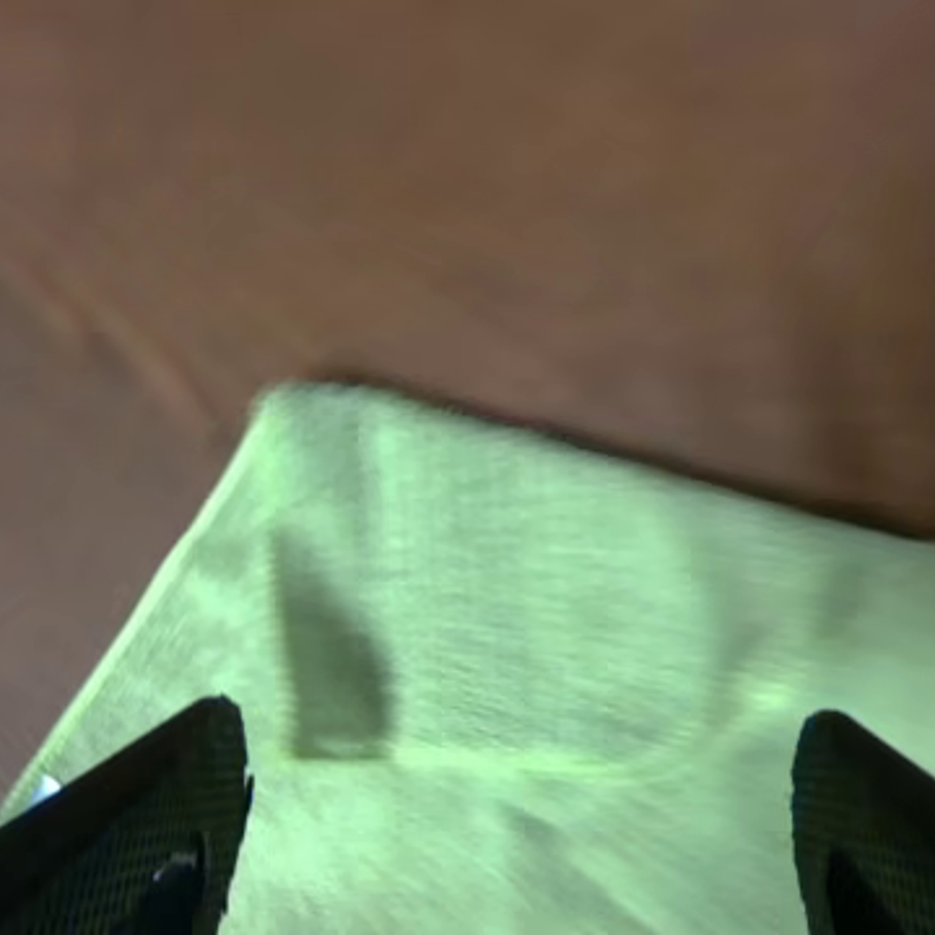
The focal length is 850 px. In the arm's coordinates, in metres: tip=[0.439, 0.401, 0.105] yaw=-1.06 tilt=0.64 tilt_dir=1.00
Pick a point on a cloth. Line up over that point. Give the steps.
Cloth: pixel (528, 637)
Spot straight below the gripper: (670, 669)
Offset right in the picture ~ -0.035 m
Offset up in the picture ~ 0.007 m
Picture right, in the arm's axes = (cos(yaw), sin(yaw)) = (cos(-1.06), sin(-1.06)) = (0.489, -0.872)
Picture up, in the arm's axes = (-sin(yaw), cos(yaw)) = (0.872, 0.489)
Move = offset right * picture right + offset up * picture up = -0.035 * (0.489, -0.872) + 0.007 * (0.872, 0.489) = (-0.011, 0.034) m
New position = tip + move = (0.439, 0.401) + (-0.011, 0.034) = (0.428, 0.435) m
Distance to move = sqrt((-0.011)**2 + 0.034**2) = 0.036 m
Already lined up (within 0.02 m)? 0.036 >= 0.02, so no
